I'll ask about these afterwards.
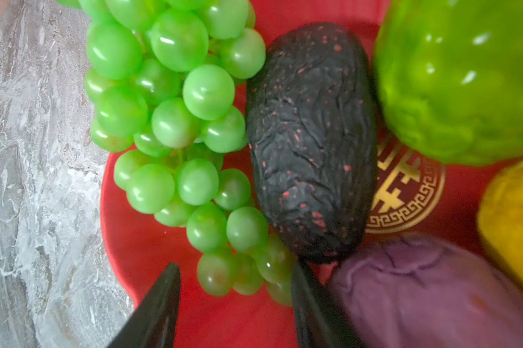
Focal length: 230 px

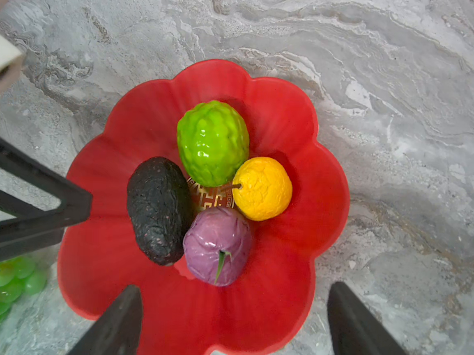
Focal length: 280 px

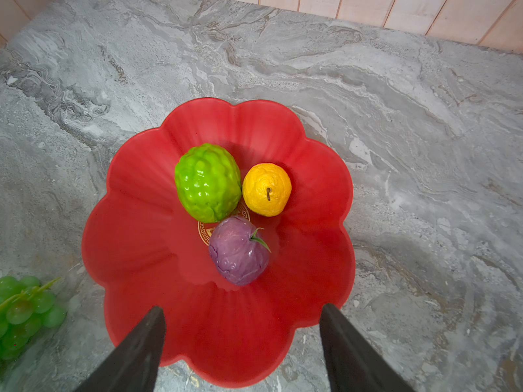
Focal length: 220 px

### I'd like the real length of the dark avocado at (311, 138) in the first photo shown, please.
approx. 86 millimeters

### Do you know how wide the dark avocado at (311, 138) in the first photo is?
approx. 44 millimeters

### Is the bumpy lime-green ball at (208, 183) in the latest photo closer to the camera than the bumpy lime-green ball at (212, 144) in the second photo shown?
yep

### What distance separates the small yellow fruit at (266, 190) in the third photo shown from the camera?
approx. 195 millimeters

